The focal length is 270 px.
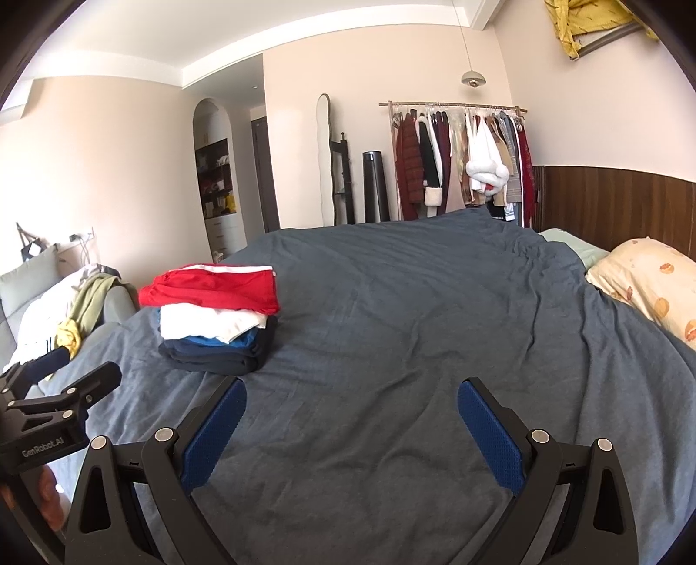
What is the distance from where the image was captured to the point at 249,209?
3457mm

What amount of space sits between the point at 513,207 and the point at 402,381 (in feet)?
5.29

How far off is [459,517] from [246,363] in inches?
16.25

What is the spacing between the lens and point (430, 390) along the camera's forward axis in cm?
37.2

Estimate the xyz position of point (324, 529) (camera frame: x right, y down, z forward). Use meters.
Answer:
(-0.026, 0.220, 0.187)

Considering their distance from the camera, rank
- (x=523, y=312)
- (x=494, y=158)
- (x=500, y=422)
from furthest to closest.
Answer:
(x=494, y=158), (x=523, y=312), (x=500, y=422)

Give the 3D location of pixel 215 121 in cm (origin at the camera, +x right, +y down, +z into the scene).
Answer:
(-192.4, -251.3, 278.9)

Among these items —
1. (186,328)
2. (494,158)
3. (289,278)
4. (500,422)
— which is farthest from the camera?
(494,158)

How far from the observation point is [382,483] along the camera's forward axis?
0.24 m

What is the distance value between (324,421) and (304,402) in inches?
2.15

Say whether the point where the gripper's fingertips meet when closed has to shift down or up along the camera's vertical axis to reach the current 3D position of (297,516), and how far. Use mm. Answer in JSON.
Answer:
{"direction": "down", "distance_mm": 181}

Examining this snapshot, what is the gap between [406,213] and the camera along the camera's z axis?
169.6 centimetres

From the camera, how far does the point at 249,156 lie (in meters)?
3.31

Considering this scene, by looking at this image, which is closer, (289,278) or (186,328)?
(186,328)

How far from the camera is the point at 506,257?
2.869ft

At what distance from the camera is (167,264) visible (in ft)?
6.86

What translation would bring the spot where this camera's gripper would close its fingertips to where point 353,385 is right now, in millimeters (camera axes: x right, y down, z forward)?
(2, 97, 277)

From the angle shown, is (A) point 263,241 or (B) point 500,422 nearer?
(B) point 500,422

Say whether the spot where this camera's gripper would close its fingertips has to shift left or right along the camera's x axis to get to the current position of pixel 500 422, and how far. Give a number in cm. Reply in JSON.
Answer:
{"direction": "right", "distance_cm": 4.8}

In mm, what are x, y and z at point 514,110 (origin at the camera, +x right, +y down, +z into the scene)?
(1176, -1370, 1298)

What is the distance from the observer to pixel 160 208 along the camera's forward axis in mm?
1910

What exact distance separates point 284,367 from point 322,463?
220mm

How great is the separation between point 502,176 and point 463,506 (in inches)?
66.30

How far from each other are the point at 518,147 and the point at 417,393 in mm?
1742

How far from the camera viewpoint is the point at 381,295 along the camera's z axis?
70.6 centimetres

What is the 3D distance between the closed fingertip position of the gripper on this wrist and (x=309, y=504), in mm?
198
